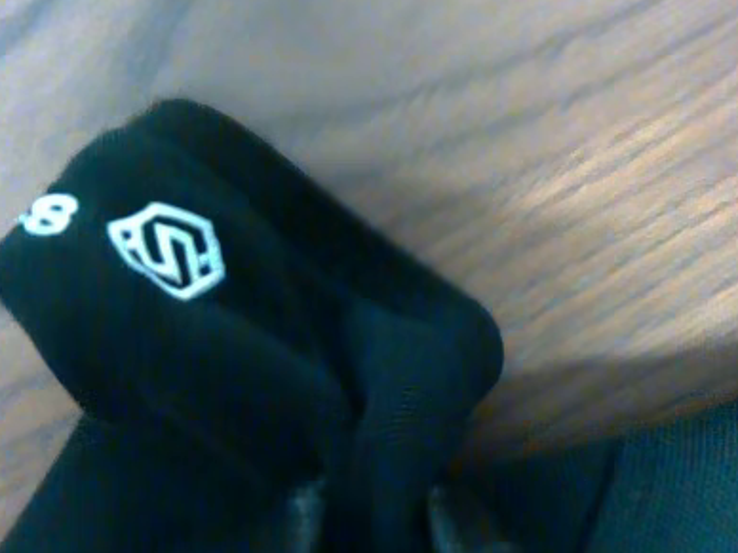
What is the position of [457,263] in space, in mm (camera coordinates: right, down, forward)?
(18, -3, 123)

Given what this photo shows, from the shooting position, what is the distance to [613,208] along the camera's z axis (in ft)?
0.398

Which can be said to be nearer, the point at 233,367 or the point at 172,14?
the point at 233,367

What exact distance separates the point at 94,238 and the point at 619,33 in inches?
4.49

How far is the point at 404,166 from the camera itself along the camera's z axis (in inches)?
5.04

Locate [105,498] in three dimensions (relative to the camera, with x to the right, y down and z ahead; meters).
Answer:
(-0.051, 0.043, 0.119)

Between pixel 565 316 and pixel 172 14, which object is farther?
pixel 172 14

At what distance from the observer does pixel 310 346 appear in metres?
0.116

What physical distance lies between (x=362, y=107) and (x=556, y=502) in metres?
0.087

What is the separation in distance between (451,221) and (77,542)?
0.314 ft

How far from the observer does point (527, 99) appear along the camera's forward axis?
128 millimetres

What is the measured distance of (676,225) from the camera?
0.119 meters

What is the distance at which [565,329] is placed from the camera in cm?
11.8

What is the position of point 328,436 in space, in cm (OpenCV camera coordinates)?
(-0.7, 2.9, 11.2)

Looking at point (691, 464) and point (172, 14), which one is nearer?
point (691, 464)

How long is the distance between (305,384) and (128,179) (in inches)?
2.07

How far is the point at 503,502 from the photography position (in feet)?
0.373

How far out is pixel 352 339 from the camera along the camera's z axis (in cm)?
11.6

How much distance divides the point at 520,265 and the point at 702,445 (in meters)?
0.046

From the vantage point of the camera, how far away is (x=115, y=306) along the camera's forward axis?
0.118 m

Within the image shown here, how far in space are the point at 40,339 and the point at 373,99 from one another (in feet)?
0.271
